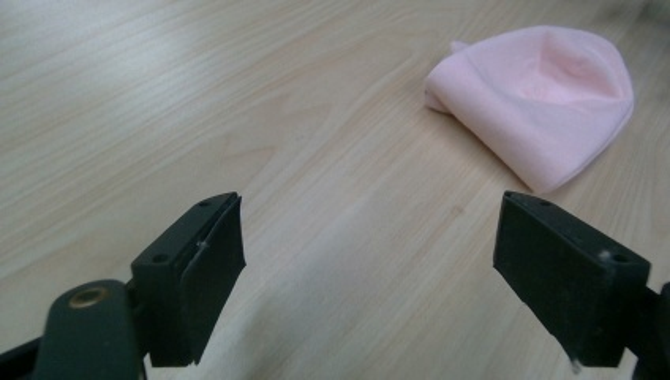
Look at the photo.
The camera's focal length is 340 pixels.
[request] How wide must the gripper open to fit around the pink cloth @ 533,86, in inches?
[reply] 3.2
